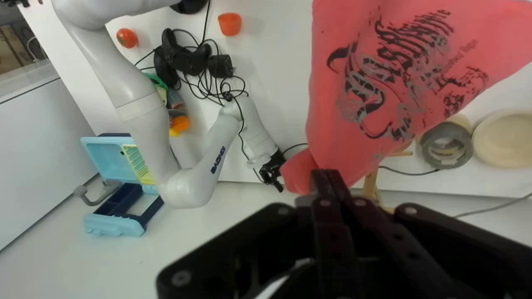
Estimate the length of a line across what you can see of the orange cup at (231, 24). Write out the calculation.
Real size ≈ 5.5 cm
Edge pixels: (219, 24), (241, 24)
Size in pixels = 241 − 219 = 22 px
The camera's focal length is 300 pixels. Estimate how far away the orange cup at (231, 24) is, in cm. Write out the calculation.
Depth = focal length × real size / size in pixels = 300 × 5.5 / 22 = 75.0 cm
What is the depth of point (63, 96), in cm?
131.6
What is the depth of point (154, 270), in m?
0.907
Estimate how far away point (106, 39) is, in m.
0.610
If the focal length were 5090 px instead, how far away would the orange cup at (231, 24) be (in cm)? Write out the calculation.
Depth = focal length × real size / size in pixels = 5090 × 5.5 / 22 = 1272.5 cm
